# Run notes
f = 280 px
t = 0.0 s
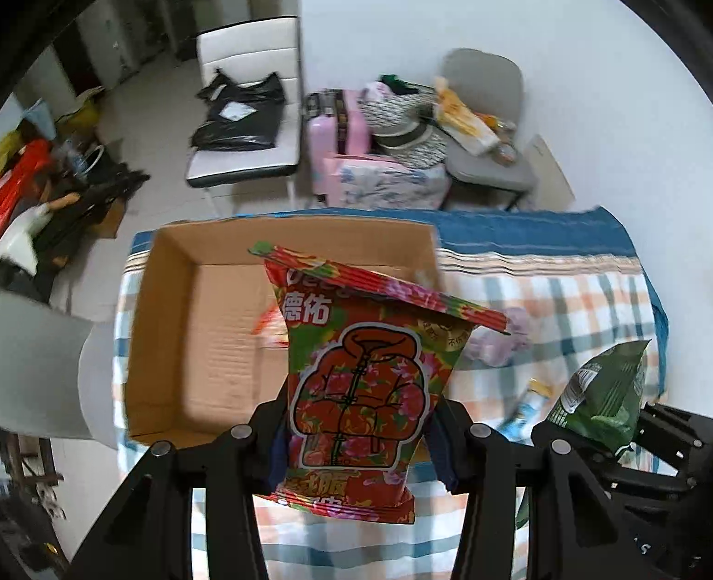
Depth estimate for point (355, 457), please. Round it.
3 inches

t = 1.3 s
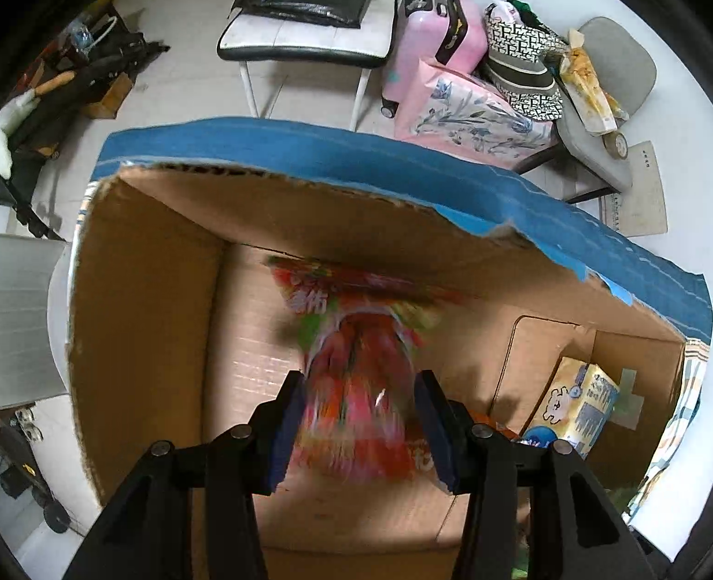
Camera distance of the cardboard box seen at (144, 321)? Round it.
3 inches

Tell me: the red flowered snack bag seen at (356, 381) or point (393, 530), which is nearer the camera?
the red flowered snack bag seen at (356, 381)

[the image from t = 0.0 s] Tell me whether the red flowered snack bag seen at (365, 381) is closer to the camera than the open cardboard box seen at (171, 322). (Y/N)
Y

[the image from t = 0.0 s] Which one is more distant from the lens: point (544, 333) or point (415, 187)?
point (415, 187)

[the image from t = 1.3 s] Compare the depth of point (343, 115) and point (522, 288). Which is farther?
point (343, 115)

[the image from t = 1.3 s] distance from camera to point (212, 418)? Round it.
6 inches

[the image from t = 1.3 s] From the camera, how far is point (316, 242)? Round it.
4 inches

